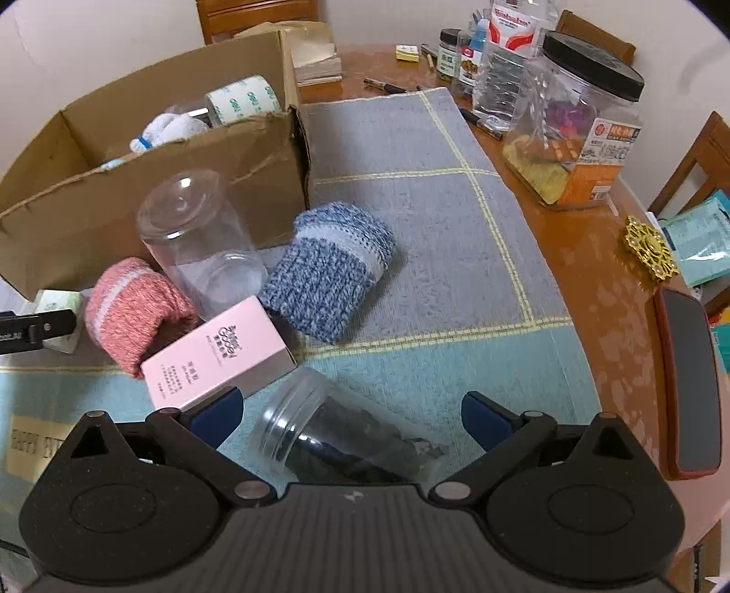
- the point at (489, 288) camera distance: 21 centimetres.
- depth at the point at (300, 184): 19 centimetres.
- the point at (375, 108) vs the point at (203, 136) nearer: The point at (203, 136).
